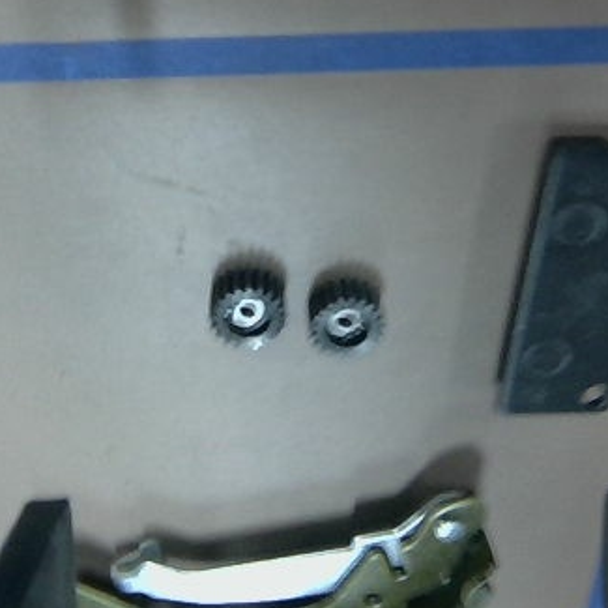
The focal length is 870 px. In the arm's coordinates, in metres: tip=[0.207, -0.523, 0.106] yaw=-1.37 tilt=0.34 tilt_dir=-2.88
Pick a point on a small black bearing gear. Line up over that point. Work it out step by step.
Small black bearing gear: at (246, 296)
Going straight down, the gripper lands at: (301, 261)
Gap right in the image ≈ -0.017 m
Gap up in the image ≈ -0.007 m
Image right, in the arm's axes = (cos(yaw), sin(yaw)) = (cos(-1.37), sin(-1.37)) = (0.199, -0.980)
Image up, in the arm's axes = (-sin(yaw), cos(yaw)) = (0.980, 0.199)
Move = gap right × image right + gap up × image up = -0.017 × (0.199, -0.980) + (-0.007) × (0.980, 0.199) = (-0.010, 0.015) m
Target = tip + move = (0.207, -0.523) + (-0.010, 0.015) = (0.197, -0.508) m
Length of the move = √((-0.010)² + 0.015²) = 0.018 m
Lined up before the move (within 0.02 m)? 0.018 < 0.02, so yes
